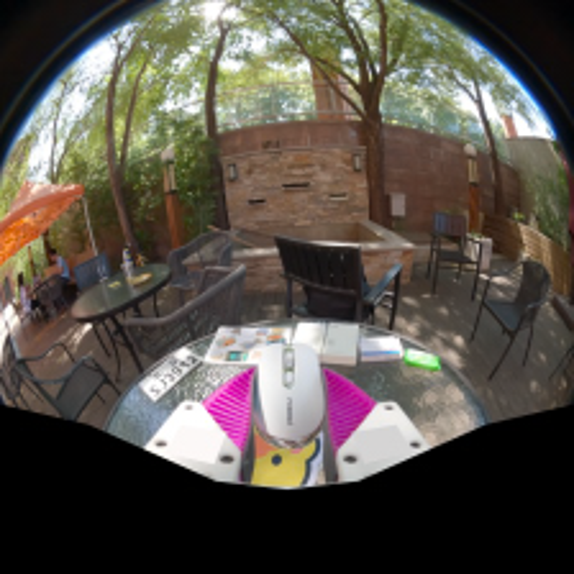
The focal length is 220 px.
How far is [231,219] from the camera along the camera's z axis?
4.029 meters

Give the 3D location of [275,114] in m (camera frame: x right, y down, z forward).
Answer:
(-0.232, -3.351, 3.396)

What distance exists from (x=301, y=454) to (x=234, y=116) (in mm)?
4923

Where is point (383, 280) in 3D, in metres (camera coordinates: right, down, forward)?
(0.486, -0.029, 1.070)

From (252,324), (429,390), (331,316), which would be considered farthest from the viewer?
(331,316)

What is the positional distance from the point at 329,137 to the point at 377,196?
4.705 feet

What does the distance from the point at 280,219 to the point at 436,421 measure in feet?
13.216

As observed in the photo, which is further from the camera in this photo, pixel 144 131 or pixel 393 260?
pixel 144 131

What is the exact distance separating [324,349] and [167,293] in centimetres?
281.4

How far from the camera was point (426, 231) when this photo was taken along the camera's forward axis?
13.069 ft

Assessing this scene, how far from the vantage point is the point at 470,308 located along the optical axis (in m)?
1.723

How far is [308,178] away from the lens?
366.3 cm

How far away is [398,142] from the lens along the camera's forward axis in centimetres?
335.2

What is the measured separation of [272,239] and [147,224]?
254.9 centimetres

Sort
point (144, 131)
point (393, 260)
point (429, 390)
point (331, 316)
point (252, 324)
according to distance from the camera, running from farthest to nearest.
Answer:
point (144, 131) > point (393, 260) > point (331, 316) > point (252, 324) > point (429, 390)

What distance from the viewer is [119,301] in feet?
2.948

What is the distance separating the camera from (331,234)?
380.3 cm

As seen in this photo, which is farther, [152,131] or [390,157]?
[390,157]

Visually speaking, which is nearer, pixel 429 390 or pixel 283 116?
pixel 429 390

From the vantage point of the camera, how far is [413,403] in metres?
0.327

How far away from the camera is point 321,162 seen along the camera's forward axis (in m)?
3.528

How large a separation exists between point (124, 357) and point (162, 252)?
2907 millimetres

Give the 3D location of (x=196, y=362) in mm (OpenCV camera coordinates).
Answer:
(-222, 185, 491)
